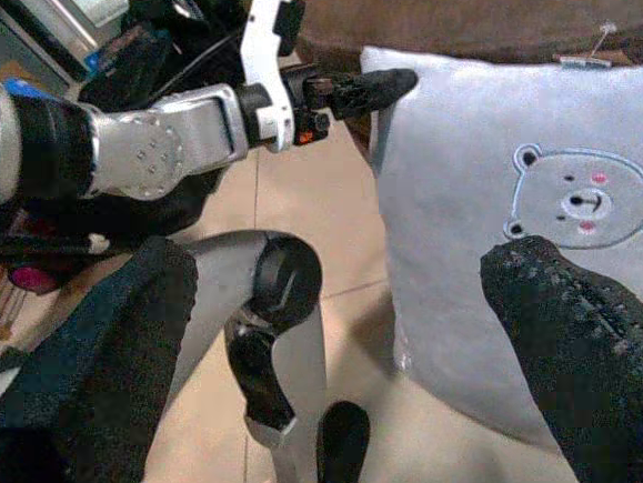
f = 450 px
Could you estimate how far pixel (413, 19) is from the camera? Round it. Spell it out. thirty-eight centimetres
Along the viewing direction, how far away is pixel (633, 153)? Round it. Spell it out. twenty-seven centimetres
is pixel (588, 274) further away than 10 centimetres from cam no
